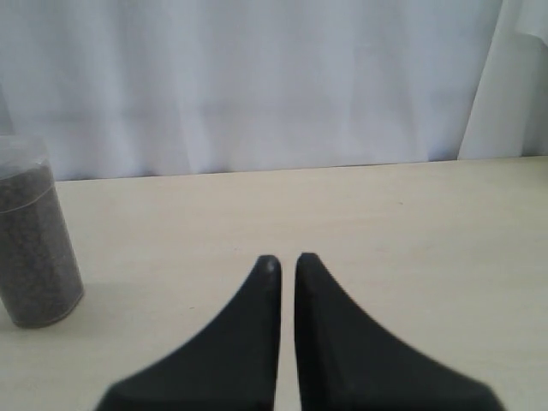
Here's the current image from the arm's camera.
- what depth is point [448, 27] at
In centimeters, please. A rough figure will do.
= 64
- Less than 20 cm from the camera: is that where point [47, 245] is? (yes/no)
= no
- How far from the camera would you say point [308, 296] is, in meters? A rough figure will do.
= 0.09
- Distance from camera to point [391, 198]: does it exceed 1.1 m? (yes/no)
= no
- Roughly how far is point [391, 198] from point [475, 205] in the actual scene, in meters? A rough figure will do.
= 0.11
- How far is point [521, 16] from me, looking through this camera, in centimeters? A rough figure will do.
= 63
